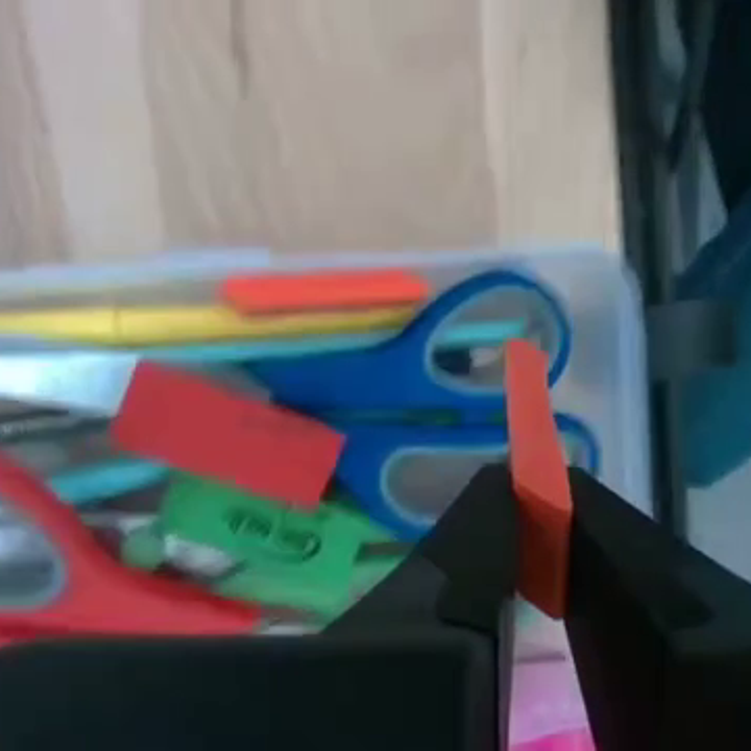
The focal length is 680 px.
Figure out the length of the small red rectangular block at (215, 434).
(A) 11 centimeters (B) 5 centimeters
B
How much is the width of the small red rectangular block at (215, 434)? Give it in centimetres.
2 centimeters
